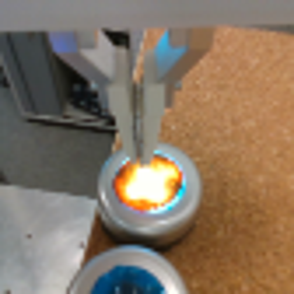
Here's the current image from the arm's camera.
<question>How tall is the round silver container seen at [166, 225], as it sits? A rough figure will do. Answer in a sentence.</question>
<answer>In this pose, the height of the round silver container seen at [166, 225] is 41 mm.</answer>
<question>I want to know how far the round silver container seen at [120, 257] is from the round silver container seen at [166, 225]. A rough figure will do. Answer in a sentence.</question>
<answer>The vector from the round silver container seen at [120, 257] to the round silver container seen at [166, 225] has a length of 33 mm.</answer>
